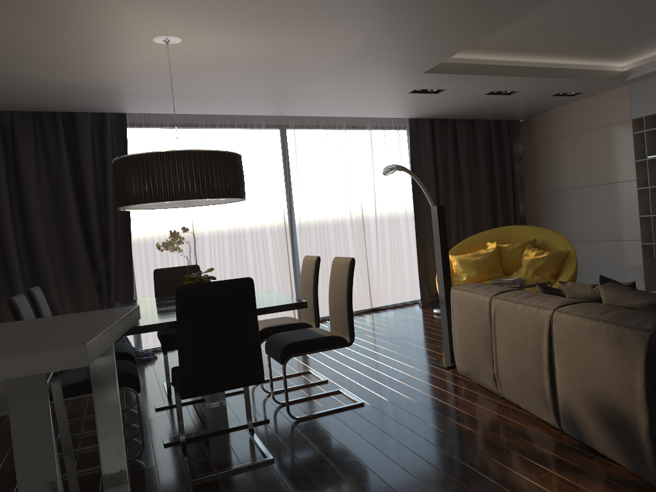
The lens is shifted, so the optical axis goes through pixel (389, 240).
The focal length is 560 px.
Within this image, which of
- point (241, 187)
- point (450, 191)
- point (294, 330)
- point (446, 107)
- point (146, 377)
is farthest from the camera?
point (450, 191)

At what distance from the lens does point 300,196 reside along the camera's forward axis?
7082 mm

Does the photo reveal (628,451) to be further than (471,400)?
No

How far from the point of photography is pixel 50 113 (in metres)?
5.52

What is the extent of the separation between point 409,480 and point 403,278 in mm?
5334

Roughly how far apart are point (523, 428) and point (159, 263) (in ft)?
15.0

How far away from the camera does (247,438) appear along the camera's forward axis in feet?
10.7

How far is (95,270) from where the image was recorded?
5.84m

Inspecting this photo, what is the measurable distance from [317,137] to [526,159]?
3195 millimetres

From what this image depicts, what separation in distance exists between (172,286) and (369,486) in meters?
2.87

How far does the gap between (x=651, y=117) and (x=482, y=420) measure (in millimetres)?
4679

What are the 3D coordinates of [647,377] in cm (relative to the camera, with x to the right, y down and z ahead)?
(101, 54, 220)

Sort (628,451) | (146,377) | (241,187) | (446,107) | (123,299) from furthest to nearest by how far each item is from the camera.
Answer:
(446,107), (123,299), (146,377), (241,187), (628,451)

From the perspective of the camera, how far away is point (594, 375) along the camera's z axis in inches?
98.8

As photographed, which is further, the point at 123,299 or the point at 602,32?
the point at 123,299

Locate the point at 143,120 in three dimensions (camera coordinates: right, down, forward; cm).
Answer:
(-268, -131, 615)

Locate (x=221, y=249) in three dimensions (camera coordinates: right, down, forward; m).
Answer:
(-1.96, 0.11, 6.55)

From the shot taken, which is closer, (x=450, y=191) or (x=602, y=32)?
(x=602, y=32)

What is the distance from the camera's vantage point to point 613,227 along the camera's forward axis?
688 centimetres

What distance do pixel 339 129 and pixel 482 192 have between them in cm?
227

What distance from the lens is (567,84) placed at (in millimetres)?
6170

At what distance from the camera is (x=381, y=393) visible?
3893mm

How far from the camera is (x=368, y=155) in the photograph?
756 centimetres
